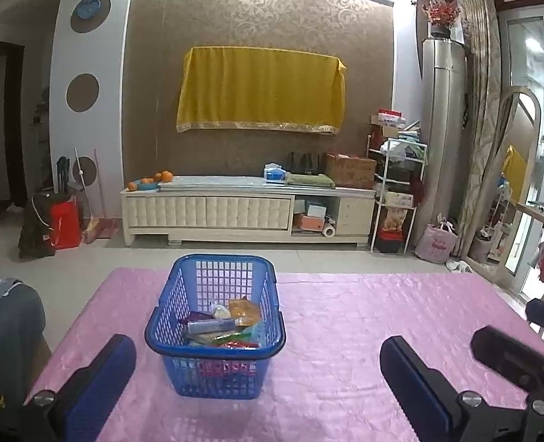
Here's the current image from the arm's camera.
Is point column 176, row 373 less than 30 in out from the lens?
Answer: Yes.
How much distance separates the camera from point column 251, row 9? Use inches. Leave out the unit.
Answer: 67.6
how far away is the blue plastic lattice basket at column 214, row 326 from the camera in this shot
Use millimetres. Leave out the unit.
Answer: 432
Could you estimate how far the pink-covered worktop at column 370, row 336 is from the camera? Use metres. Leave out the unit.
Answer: 0.532
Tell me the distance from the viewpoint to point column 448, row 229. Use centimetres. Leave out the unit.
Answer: 185.5
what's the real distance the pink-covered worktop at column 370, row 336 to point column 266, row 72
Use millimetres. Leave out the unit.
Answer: 1832
